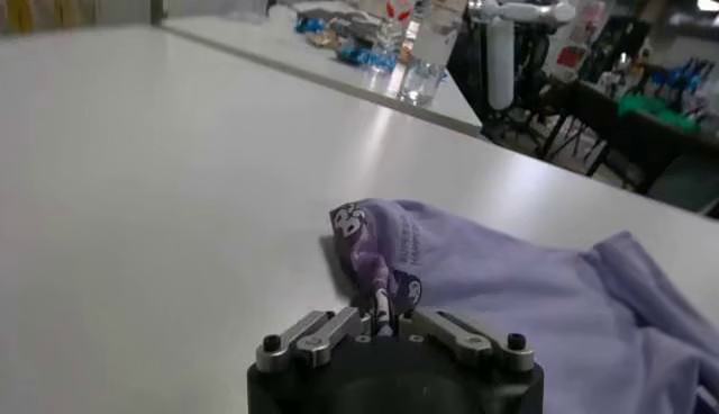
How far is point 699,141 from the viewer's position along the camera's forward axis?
1.864 m

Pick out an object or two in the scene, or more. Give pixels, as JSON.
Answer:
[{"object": "t-shirt", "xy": [506, 281]}]

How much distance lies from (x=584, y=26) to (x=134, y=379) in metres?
5.542

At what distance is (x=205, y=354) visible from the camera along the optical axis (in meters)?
0.172

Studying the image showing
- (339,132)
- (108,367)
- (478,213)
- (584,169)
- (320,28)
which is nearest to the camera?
(108,367)

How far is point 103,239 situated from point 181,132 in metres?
0.153

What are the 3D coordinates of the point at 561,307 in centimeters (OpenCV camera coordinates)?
(14.9, 7.0, 27.3)

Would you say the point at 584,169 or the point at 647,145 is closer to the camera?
the point at 647,145

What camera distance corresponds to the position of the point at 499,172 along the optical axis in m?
0.491

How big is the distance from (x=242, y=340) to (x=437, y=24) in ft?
1.984

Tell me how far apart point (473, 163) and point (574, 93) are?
2775 mm

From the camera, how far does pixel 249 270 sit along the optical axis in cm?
22.3

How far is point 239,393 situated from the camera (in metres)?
0.163

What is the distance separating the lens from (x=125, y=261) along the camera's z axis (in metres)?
0.201

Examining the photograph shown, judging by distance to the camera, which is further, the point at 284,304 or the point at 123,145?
the point at 123,145

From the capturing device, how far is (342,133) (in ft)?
1.453

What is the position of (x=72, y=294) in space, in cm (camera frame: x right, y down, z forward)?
(-13.8, 3.9, 17.6)

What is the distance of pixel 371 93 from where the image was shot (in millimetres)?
638
